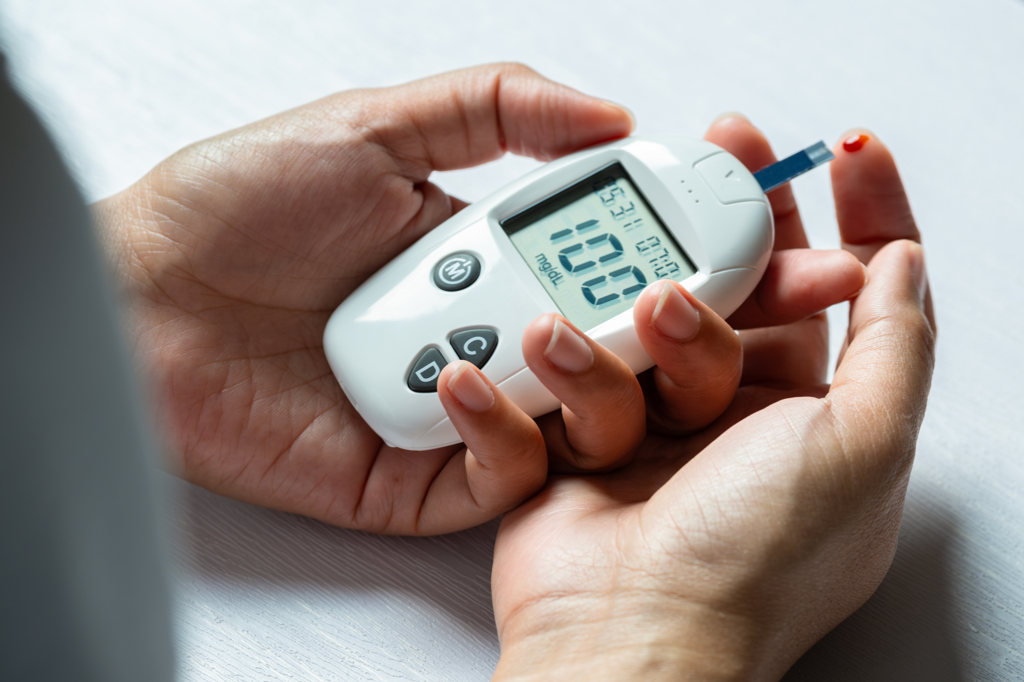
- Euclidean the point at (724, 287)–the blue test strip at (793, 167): 38 mm
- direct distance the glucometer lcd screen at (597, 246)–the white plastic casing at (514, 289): 21 mm
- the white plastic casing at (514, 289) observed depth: 192 mm
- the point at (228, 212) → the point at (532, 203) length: 66 mm
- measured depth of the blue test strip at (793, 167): 205 mm
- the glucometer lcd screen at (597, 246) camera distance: 198 mm
